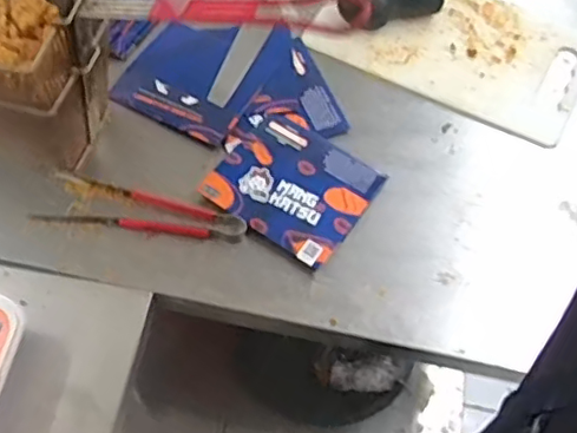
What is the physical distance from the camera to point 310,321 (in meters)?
0.710

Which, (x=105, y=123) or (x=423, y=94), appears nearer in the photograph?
(x=105, y=123)

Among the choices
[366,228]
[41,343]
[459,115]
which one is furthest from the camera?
[459,115]

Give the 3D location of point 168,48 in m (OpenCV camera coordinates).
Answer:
(-0.171, -0.238, 0.923)

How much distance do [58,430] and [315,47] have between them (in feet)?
1.835

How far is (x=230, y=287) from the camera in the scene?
717 mm

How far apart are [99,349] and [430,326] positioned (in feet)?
1.134

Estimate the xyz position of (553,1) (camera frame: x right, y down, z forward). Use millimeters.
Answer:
(391, -318, 988)

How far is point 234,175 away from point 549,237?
1.212 feet

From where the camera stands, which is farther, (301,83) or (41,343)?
(301,83)

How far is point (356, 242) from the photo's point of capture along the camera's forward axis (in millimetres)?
751

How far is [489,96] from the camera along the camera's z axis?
883 millimetres

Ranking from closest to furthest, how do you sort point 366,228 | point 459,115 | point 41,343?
point 41,343 → point 366,228 → point 459,115

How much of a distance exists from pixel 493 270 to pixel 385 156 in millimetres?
186

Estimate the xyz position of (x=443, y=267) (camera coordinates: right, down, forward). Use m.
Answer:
(0.172, 0.056, 0.758)

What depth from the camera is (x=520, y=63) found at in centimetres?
91.5

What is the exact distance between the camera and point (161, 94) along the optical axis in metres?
0.826

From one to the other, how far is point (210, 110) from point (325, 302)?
285 mm

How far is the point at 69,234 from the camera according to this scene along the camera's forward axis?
737 mm

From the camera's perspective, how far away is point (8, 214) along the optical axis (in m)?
0.741

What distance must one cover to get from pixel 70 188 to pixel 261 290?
258 millimetres

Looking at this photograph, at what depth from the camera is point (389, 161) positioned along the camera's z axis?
82.5 centimetres

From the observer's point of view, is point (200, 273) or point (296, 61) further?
point (296, 61)
